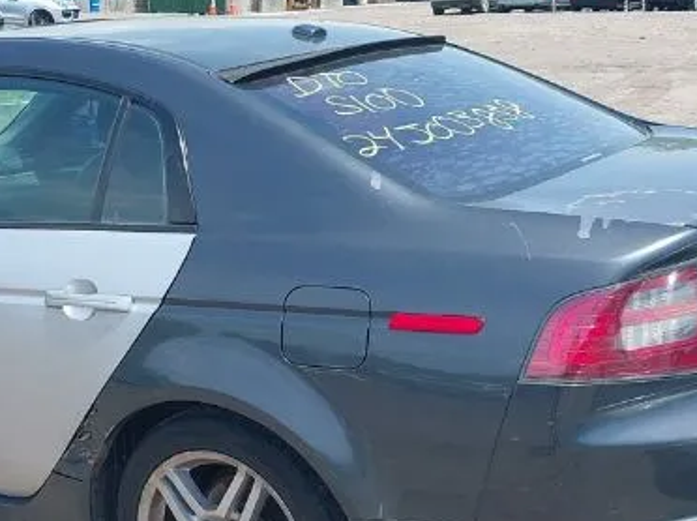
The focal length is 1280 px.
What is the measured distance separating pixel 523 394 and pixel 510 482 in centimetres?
21

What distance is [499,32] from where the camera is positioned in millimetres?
28971

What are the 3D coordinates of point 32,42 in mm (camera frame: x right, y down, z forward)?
(-956, -661, 3849)

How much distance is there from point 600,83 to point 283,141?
14318 mm

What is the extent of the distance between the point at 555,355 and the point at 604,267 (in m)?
0.23

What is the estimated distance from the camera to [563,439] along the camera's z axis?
9.50 feet

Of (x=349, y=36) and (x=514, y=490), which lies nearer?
(x=514, y=490)

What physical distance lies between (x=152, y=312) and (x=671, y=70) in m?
16.2

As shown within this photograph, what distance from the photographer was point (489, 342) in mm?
2924

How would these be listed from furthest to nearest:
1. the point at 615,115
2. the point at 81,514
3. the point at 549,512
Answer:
the point at 615,115, the point at 81,514, the point at 549,512

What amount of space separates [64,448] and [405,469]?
107cm

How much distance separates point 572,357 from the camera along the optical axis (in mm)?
2894

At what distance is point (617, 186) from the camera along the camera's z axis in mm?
3399

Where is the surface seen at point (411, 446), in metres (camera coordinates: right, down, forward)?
(0.15, 0.44, 2.99)

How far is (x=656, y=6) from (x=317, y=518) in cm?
4222

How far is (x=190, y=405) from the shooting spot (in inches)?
131

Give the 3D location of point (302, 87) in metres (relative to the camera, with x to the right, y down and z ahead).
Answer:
(-0.13, -0.48, 3.61)

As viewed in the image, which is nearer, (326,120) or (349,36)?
(326,120)

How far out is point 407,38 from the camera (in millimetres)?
4353

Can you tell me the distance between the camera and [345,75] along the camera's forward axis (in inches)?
150

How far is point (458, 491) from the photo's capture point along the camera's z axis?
9.78 feet

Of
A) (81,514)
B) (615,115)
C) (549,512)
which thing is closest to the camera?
(549,512)

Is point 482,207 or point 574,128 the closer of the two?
point 482,207
